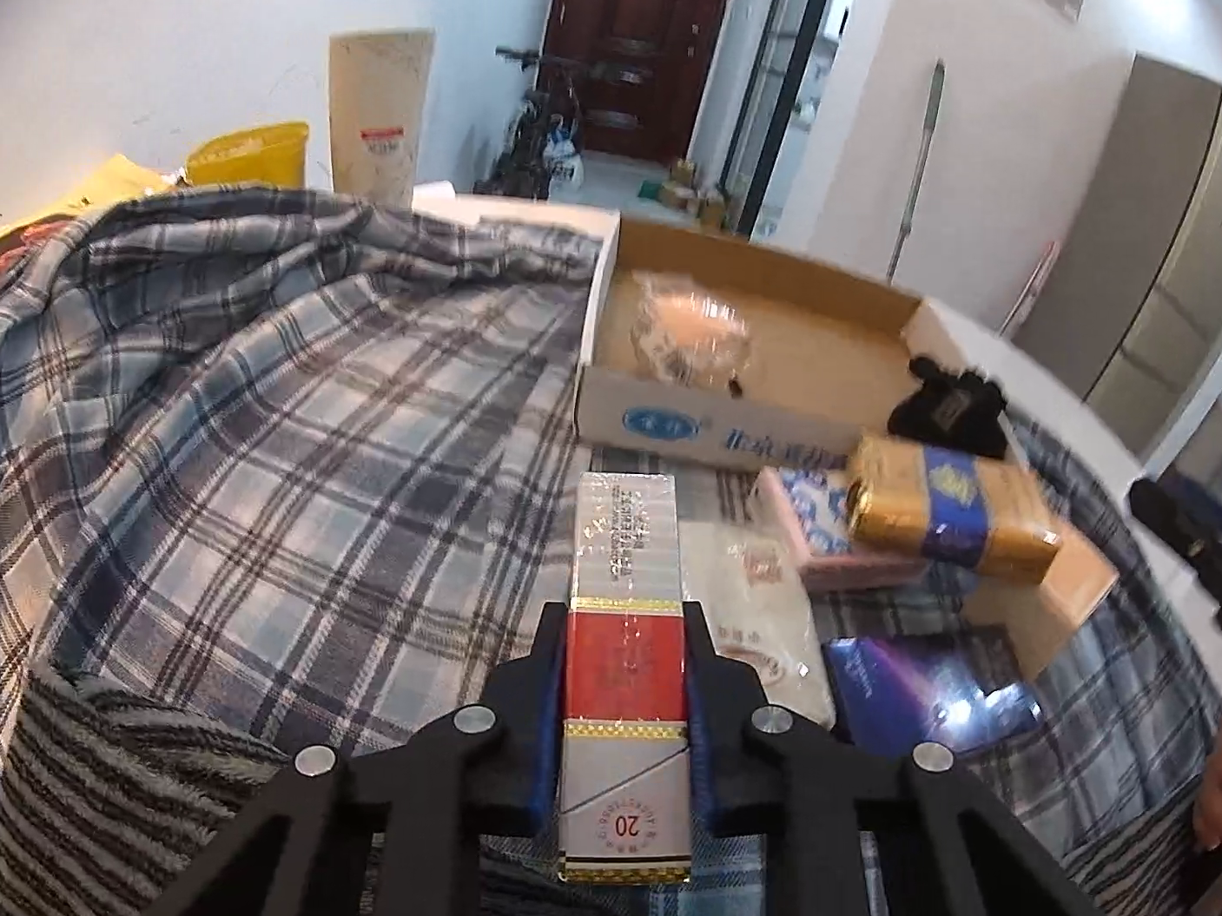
more distant: the tan box at x=1044, y=616 or the cardboard box at x=624, y=769: the tan box
the cardboard box at x=624, y=769 width estimate: 2 cm
